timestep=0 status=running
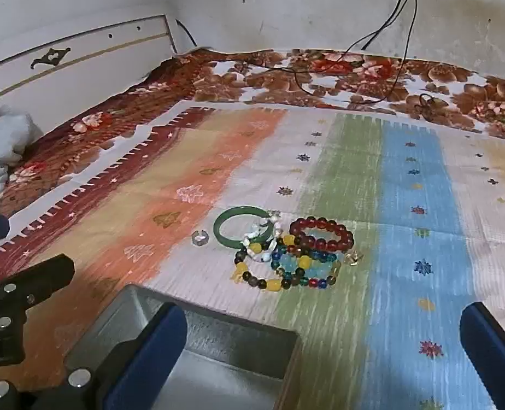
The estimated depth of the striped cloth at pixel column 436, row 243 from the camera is 36.1 cm.
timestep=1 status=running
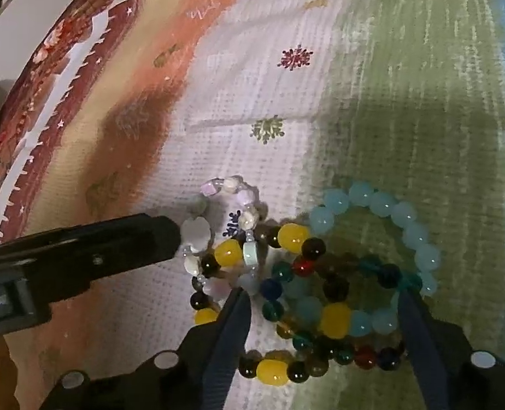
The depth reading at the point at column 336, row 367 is 12.7 cm.
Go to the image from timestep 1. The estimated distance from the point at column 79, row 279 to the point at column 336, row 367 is 11.1 cm.
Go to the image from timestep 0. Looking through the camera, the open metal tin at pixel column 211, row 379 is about 24.4 cm away.
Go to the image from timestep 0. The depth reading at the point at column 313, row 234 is 39.3 cm.
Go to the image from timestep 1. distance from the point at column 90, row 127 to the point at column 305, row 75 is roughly 21.9 cm
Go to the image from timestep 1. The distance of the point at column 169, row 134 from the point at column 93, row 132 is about 11.5 cm.
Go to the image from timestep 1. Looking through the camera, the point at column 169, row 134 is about 23.2 cm away.
